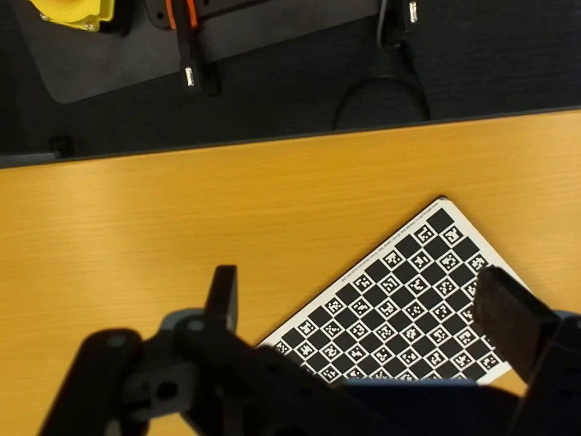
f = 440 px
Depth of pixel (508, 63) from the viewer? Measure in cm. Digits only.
119.1

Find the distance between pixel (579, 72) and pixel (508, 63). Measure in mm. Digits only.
185

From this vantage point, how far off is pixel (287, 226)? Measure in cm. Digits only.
45.7

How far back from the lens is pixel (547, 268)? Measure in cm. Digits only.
46.7

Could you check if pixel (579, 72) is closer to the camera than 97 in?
Yes

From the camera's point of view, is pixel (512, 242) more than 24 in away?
No

